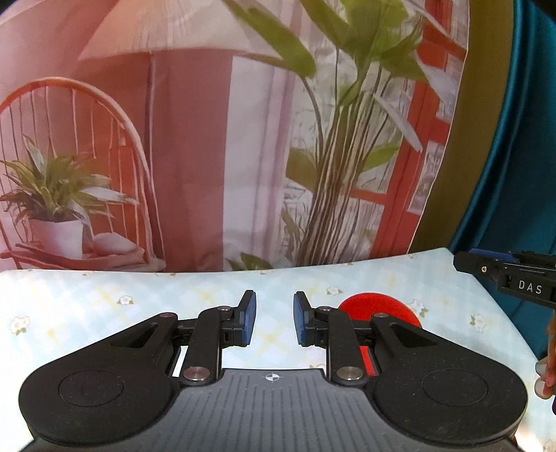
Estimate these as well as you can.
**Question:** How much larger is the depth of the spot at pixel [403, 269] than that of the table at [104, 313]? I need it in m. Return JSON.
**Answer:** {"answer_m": 0.142}

